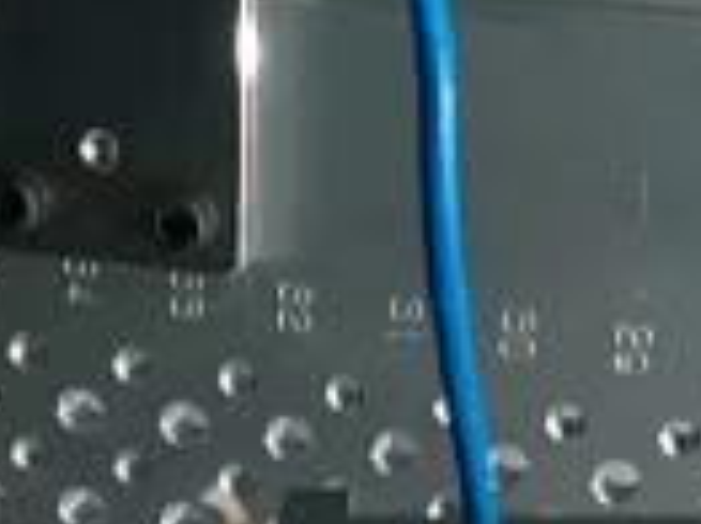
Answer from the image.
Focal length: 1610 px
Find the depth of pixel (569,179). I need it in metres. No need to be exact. 0.27 metres
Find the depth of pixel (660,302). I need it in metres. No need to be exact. 0.27 metres
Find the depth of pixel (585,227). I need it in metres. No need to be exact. 0.27 metres
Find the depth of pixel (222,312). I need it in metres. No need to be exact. 0.29 metres
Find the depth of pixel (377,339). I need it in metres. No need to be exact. 0.28 metres
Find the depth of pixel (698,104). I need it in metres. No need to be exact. 0.26 metres
